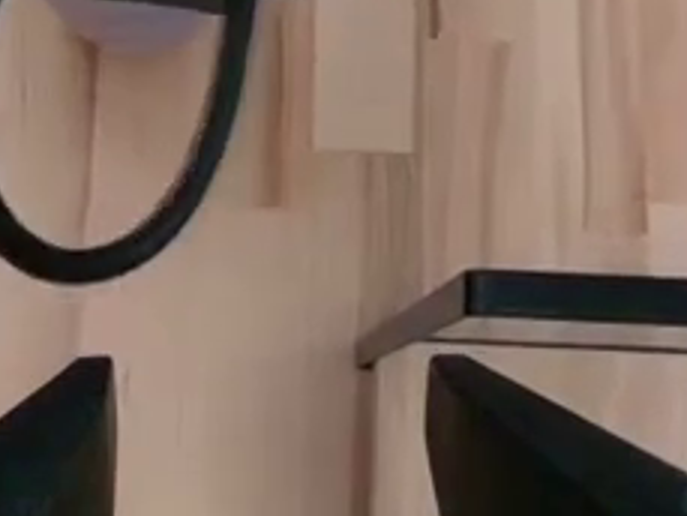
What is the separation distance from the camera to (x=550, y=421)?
92mm

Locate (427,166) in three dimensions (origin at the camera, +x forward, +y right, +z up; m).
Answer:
(0.416, 0.033, 0.039)

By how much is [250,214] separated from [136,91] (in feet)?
0.24

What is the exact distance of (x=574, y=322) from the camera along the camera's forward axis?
8.97 inches

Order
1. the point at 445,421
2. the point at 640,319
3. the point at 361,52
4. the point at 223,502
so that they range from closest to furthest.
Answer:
the point at 445,421, the point at 640,319, the point at 223,502, the point at 361,52

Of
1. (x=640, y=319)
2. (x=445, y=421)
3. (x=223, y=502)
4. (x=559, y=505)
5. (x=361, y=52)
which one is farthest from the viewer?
(x=361, y=52)

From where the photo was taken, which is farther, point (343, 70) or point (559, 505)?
point (343, 70)

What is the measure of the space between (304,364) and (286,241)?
0.05 metres

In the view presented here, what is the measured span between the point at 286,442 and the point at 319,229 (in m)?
0.09

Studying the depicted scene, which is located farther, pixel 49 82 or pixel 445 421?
pixel 49 82

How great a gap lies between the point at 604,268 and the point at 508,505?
34.2 cm

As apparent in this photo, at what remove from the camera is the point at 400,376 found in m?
0.36

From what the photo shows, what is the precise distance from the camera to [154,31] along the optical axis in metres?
0.39

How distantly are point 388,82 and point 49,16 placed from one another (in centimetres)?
14.9

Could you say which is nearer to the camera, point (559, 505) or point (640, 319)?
point (559, 505)

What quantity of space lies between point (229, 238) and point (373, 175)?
0.07 metres

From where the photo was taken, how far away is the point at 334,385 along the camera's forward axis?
39.8cm

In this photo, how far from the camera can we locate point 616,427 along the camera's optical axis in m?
0.36

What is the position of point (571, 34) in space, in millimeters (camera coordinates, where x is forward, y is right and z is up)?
(433, 95, 96)

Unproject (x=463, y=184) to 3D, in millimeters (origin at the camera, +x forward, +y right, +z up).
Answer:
(417, 48, 31)

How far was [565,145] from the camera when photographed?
42.5 cm

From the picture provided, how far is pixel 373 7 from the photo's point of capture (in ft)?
1.39

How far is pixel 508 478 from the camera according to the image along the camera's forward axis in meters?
0.09
